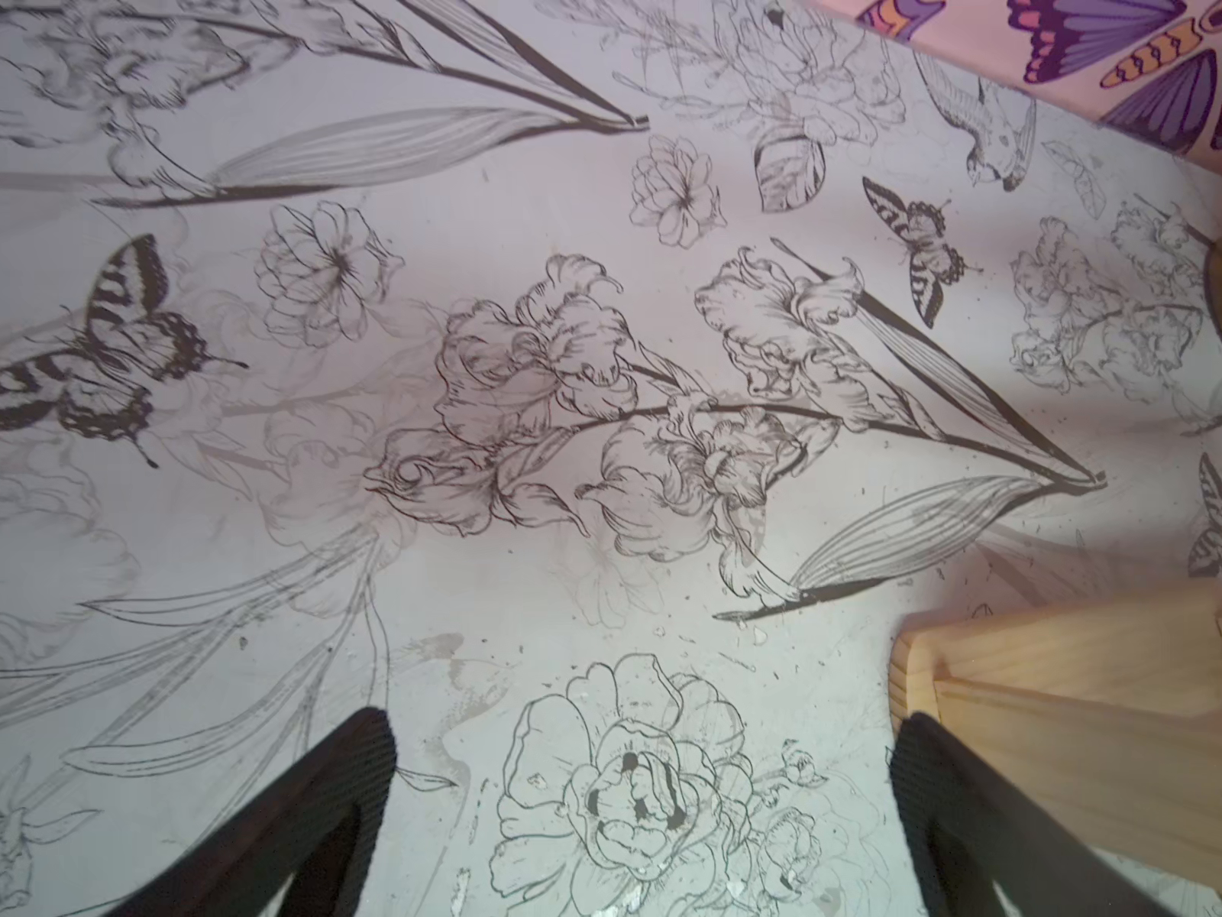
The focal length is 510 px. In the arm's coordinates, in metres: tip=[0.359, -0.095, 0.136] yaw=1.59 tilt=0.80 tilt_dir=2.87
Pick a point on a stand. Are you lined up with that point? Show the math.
Stand: at (1126, 714)
Spot straight below the gripper: (560, 671)
Gap right in the picture ~ 0.187 m
Gap up in the picture ~ -0.012 m
Picture right, in the arm's axes = (cos(yaw), sin(yaw)) = (cos(1.59), sin(1.59)) = (-0.019, 1.000)
Picture up, in the arm's axes = (-sin(yaw), cos(yaw)) = (-1.000, -0.019)
Move = gap right * picture right + gap up * picture up = 0.187 * (-0.019, 1.000) + (-0.012) * (-1.000, -0.019) = (0.008, 0.187) m
New position = tip + move = (0.359, -0.095) + (0.008, 0.187) = (0.367, 0.092) m
Length of the move = sqrt(0.008**2 + 0.187**2) = 0.187 m
Lined up (within 0.02 m)? 0.187 >= 0.02, so no
